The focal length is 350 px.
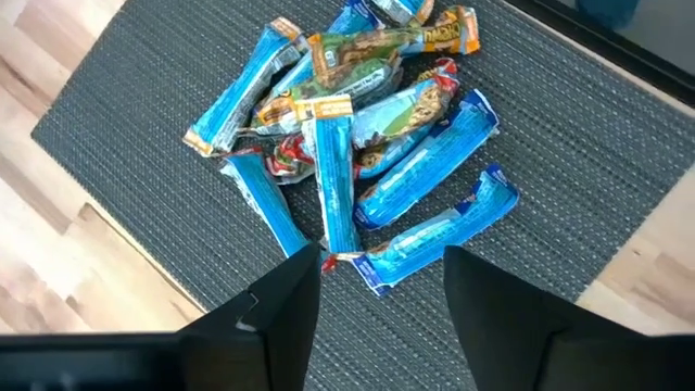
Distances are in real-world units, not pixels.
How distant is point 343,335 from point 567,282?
0.575 feet

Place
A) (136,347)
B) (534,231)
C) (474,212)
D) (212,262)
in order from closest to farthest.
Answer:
(136,347) < (474,212) < (534,231) < (212,262)

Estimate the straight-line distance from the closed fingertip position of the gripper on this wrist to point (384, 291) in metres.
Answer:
0.18

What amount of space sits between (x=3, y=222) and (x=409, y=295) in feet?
1.34

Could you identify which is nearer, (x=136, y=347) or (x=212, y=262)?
(x=136, y=347)

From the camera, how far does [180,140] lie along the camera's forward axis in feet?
1.06

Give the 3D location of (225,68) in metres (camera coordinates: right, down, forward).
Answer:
(-0.115, -0.119, 0.321)

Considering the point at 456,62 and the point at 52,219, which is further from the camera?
the point at 52,219

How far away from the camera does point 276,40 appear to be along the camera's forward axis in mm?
291

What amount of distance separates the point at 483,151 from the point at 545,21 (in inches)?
4.49

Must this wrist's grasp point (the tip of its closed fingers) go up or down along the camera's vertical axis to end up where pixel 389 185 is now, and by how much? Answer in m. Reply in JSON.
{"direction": "up", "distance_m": 0.029}

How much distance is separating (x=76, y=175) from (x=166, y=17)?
0.18 m

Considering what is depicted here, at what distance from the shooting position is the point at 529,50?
27.5cm

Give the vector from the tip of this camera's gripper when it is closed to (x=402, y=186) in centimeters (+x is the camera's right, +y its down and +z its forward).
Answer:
(2.9, -2.8, 15.3)

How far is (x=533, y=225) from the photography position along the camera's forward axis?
266 mm

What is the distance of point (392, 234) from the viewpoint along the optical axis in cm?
28.4

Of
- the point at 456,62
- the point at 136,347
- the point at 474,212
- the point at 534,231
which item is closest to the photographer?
the point at 136,347

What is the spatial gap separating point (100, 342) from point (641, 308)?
0.32 meters

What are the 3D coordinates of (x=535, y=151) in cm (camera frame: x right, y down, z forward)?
(14.3, -3.6, 26.9)

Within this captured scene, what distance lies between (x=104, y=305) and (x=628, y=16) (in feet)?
1.66

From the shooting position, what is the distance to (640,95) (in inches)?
10.19

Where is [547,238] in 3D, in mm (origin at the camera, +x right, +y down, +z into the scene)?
(149, 30, 263)

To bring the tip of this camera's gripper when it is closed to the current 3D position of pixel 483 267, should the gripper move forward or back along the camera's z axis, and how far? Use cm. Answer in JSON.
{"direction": "back", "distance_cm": 2.2}

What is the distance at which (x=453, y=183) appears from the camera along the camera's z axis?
0.28m

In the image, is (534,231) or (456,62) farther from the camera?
(456,62)

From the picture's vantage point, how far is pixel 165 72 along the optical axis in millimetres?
333

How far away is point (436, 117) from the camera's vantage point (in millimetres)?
252
